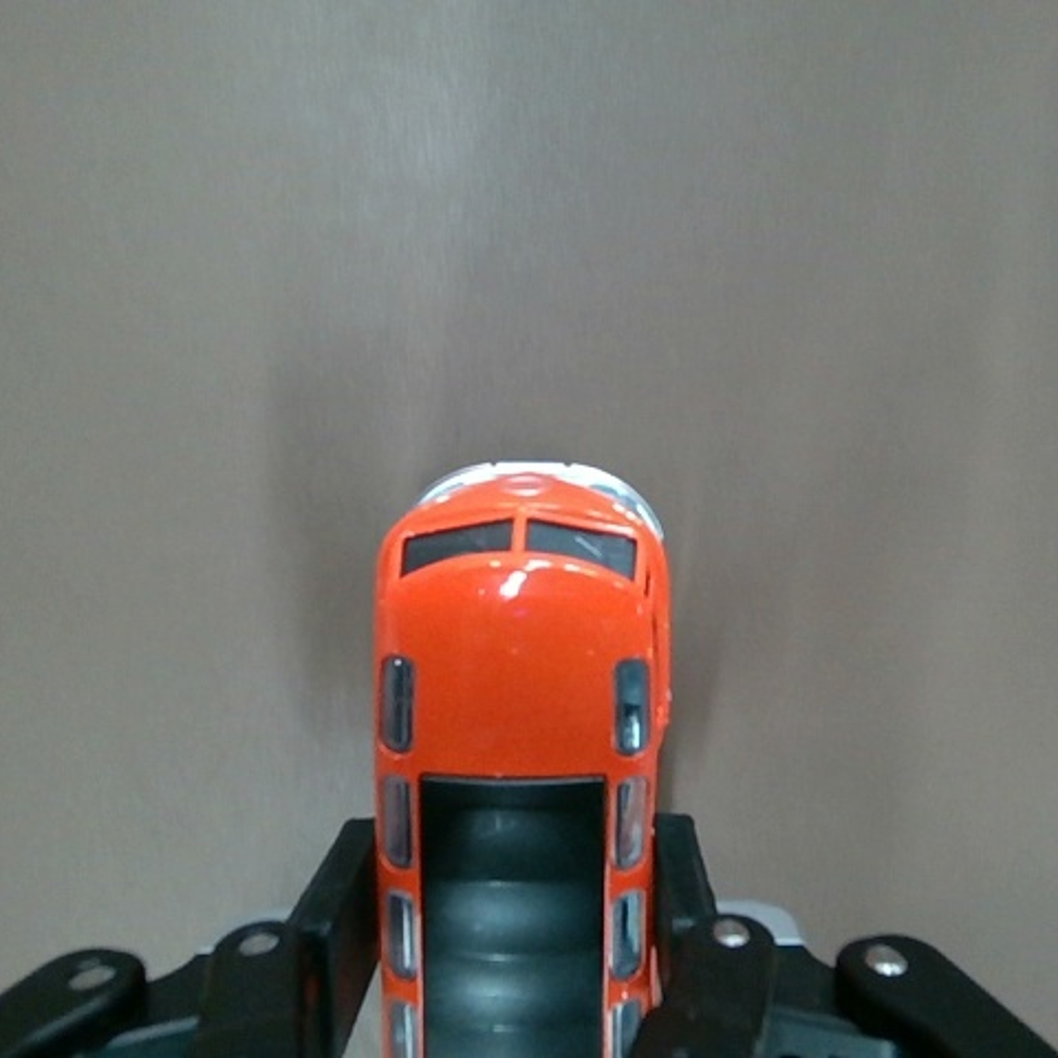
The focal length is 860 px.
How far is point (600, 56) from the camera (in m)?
0.16
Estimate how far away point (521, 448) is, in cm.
17.1
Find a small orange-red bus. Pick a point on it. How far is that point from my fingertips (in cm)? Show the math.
Where the fingertips would meet: pixel (519, 861), depth ≈ 16.4 cm
Small orange-red bus: pixel (525, 574), depth ≈ 12.0 cm
Forward = object depth − fingertip depth = 12.0 − 16.4 = -4.4 cm
Right of the fingertips ≈ 0.4 cm
Down from the fingertips ≈ -5.7 cm
Straight-line distance = √(forward² + right² + down²) = √((-4.4)² + 0.4² + (-5.7)²) = 7.2 cm
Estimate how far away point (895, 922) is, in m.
0.19
